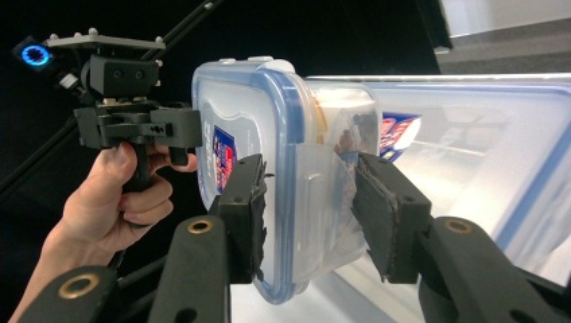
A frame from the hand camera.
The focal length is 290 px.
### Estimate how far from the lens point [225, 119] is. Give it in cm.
Somewhere near 15.1 centimeters.

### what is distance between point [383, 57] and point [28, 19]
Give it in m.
Around 1.297 meters.

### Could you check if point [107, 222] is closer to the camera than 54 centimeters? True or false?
True

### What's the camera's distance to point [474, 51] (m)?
Somewhere near 1.409 meters.

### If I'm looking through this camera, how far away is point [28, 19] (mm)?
Maybe 862 millimeters.

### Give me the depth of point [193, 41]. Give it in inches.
It's roughly 40.2 inches from the lens.

